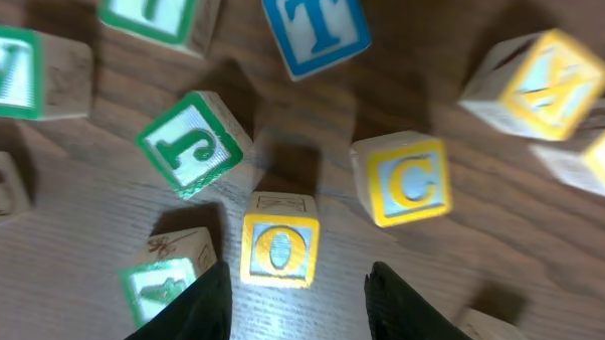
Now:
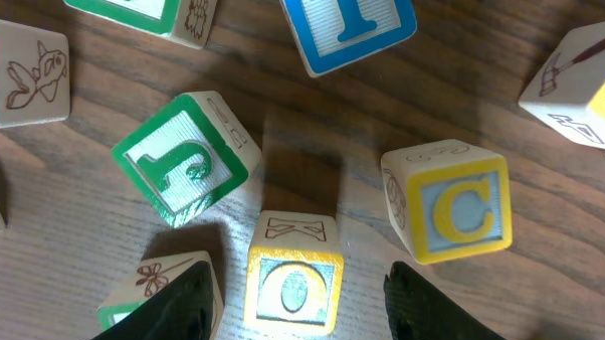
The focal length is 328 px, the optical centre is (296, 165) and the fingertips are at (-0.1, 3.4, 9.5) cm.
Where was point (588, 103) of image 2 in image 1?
[501, 99]
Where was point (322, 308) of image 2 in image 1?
[302, 265]
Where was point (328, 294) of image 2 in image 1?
[307, 252]
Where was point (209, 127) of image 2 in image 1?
[212, 118]
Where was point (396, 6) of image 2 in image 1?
[355, 26]
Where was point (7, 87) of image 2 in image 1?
[49, 87]
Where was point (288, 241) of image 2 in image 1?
[275, 211]
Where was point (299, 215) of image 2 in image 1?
[284, 194]
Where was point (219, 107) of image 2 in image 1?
[219, 103]
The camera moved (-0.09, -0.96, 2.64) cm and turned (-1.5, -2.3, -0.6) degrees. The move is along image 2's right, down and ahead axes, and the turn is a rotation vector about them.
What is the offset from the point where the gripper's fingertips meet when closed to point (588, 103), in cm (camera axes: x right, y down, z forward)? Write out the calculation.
In image 1: (501, 99)
Lens distortion: small
With the camera's turn undone = (501, 99) rotated by (1.5, 2.3, 0.6) degrees = (522, 90)
Parallax in x = 522 - 588 = -66 px
Pixels from centre = 522 - 296 = 226 px
Depth = (focal length * move right - pixels from centre * move ahead) / parallax = (328 * (-0.09) - 226 * 2.64) / (-66) = (-29.52 - 596.64) / (-66) = -626.16 / (-66) = 9.5 cm
Right of the camera: about 8.6 cm
Down from the camera: about -1.8 cm
Offset = (right, down, depth) - fingertips = (8.6, -1.8, 9.5) - (-0.1, 3.4, 9.5) = (8.7, -5.2, 0.0) cm
Between the fingers? no
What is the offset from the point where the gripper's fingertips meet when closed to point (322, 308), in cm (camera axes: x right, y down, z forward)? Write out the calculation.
In image 1: (302, 265)
Lens distortion: small
With the camera's turn undone = (302, 265) rotated by (1.5, 2.3, 0.6) degrees = (314, 256)
Parallax in y = 256 - 308 = -52 px
Pixels from centre = 256 - 165 = 91 px
Depth = (focal length * move down - pixels from centre * move ahead) / parallax = (328 * (-0.96) - 91 * 2.64) / (-52) = (-314.88 - 240.24) / (-52) = -555.12 / (-52) = 10.7 cm
Right of the camera = (x - centre x) * depth / focal length = (322 - 296) * 10.7 / 328 = 0.8 cm
Down from the camera = (y - centre y) * depth / focal length = (308 - 165) * 10.7 / 328 = 4.7 cm
Offset = (right, down, depth) - fingertips = (0.8, 4.7, 10.7) - (-0.1, 3.4, 9.5) = (0.9, 1.3, 1.2) cm
Between the fingers? maybe
